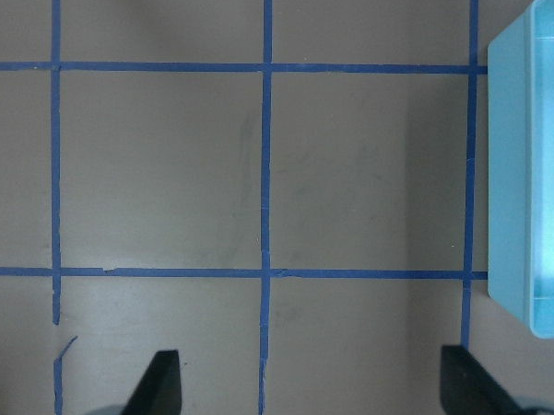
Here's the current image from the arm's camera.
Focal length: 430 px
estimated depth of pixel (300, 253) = 50.6cm.
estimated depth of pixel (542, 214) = 50.1cm.
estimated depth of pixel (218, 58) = 49.0cm.
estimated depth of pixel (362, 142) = 49.7cm.
